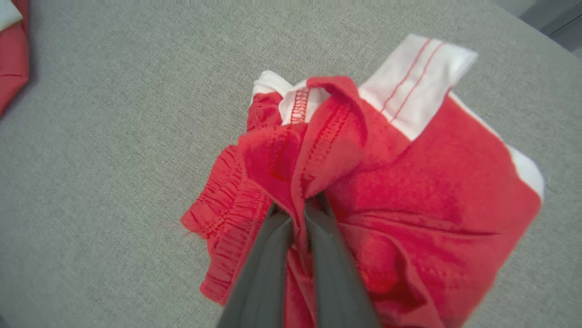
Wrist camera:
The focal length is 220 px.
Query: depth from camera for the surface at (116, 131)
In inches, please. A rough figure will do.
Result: ~7 in.
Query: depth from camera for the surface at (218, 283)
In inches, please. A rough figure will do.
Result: ~5 in.
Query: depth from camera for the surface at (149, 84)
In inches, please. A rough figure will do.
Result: ~7 in.
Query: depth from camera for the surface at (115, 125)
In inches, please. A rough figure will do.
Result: ~7 in.
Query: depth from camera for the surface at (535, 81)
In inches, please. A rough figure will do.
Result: ~6 in.
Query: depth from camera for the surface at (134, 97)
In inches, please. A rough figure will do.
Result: ~7 in.
